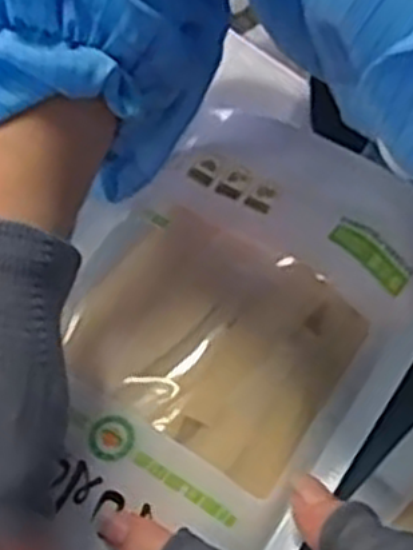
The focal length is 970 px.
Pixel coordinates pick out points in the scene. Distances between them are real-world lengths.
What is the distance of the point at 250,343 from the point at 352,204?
7.5cm

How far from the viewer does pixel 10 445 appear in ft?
0.955

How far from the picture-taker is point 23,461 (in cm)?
29.3

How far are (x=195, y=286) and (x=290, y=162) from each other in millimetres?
72

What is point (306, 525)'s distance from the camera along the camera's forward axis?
0.342m

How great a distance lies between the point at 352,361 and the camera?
0.397 m

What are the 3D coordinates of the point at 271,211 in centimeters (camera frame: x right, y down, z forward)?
(2.7, -2.6, 41.5)

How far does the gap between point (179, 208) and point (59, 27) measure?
114mm

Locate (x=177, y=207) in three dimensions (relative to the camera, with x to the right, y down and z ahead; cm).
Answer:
(-1.3, -2.8, 42.2)

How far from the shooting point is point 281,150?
17.01 inches

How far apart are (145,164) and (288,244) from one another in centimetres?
6.7

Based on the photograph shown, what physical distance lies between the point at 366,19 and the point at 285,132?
0.176 m

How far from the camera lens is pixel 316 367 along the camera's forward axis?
391mm

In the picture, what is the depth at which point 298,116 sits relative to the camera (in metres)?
0.576

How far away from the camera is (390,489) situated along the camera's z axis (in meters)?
0.378

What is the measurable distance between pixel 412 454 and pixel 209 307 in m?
0.100

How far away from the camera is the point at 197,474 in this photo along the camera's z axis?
35.9cm

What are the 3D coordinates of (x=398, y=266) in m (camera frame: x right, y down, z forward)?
(0.079, -0.003, 0.409)
